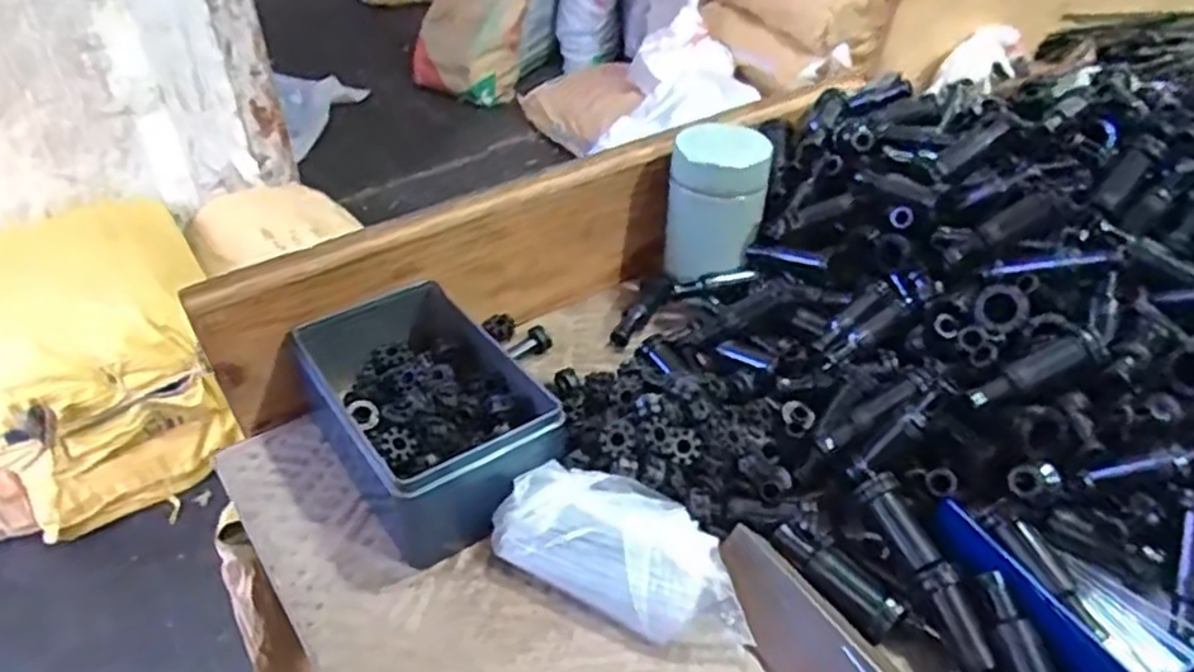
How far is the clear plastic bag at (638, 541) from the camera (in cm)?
39.7
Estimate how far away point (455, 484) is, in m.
0.430
